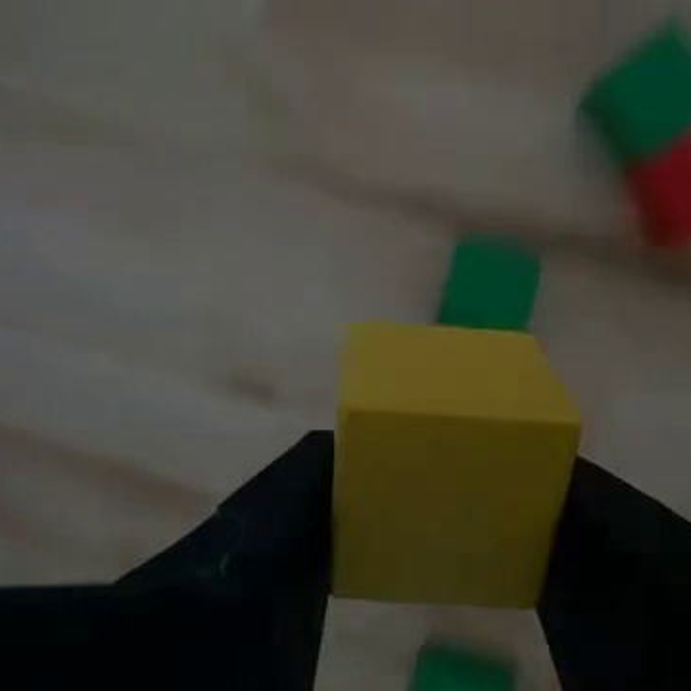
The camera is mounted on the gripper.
(1) If a hook dragged the yellow block seen at (455, 434) horizontally until it lined up with the picture's centre, would it move left or right?
Solution: Left
(2) Swinging the camera to the left, is the green block seen at (494, 271) lost from view later or earlier than the middle of the current shot?
Solution: Earlier
(3) After spinning the image a half circle, would the yellow block seen at (455, 434) lie left or right of centre?
Solution: Left
(4) If a printer prints this photo starting from its top edge, which of the yellow block seen at (455, 434) or the green block seen at (494, 271) gets printed first?
Solution: The green block
